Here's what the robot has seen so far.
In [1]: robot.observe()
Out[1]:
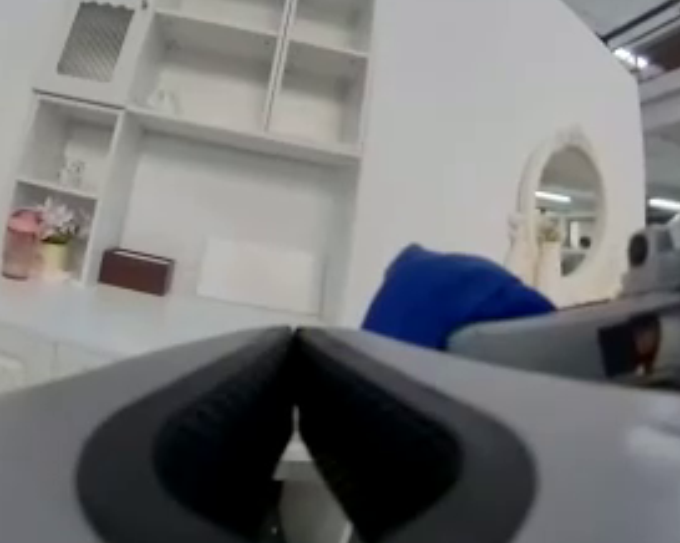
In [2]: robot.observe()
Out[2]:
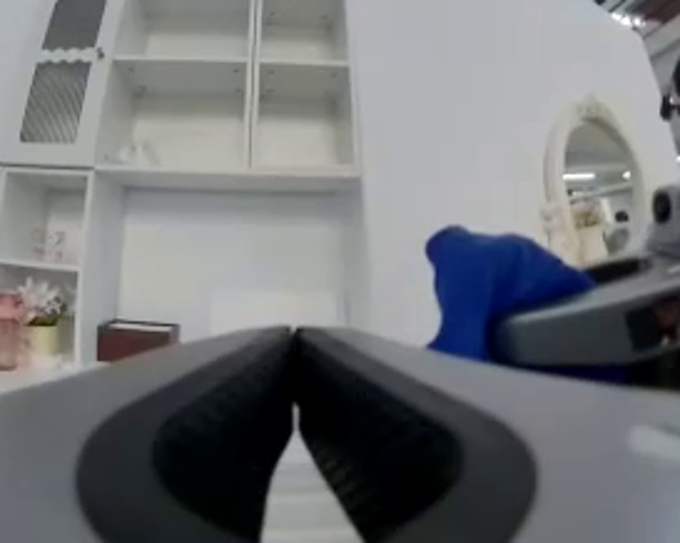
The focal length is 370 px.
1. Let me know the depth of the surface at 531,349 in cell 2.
Around 0.6 feet.
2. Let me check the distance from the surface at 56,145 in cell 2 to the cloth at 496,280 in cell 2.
About 3.4 feet.
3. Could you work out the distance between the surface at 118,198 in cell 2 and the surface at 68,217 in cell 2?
Around 0.7 feet, point to point.
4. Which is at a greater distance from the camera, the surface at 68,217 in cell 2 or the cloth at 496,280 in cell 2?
The surface at 68,217 in cell 2 is further.
